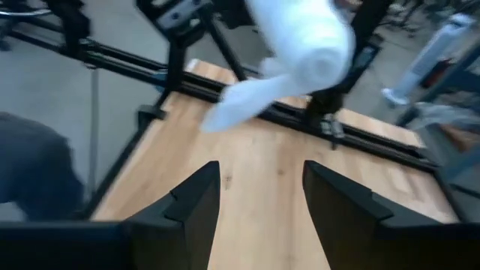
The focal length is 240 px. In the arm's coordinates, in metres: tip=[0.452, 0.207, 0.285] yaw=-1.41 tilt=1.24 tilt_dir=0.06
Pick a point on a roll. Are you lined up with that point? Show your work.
Roll: pixel (307, 37)
Where the gripper would land, going straight down: below the image
Error right in the image ~ 0.002 m
Error up in the image ~ 0.027 m
Image right, in the arm's axes = (cos(yaw), sin(yaw)) = (cos(-1.41), sin(-1.41)) = (0.160, -0.987)
Image up, in the arm's axes = (-sin(yaw), cos(yaw)) = (0.987, 0.160)
Move = error right * image right + error up * image up = 0.002 * (0.160, -0.987) + 0.027 * (0.987, 0.160) = (0.027, 0.002) m
New position = tip + move = (0.452, 0.207) + (0.027, 0.002) = (0.479, 0.209) m
Distance to move = sqrt(0.027**2 + 0.002**2) = 0.027 m
Lined up (within 0.02 m)? 0.027 >= 0.02, so no
